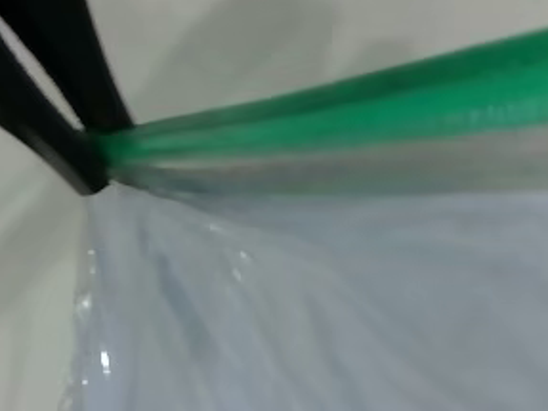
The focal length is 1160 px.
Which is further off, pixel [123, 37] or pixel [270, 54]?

Pixel [123, 37]

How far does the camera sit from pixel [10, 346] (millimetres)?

439 mm

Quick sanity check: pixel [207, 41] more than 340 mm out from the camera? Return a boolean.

True

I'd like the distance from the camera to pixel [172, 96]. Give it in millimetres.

470 mm

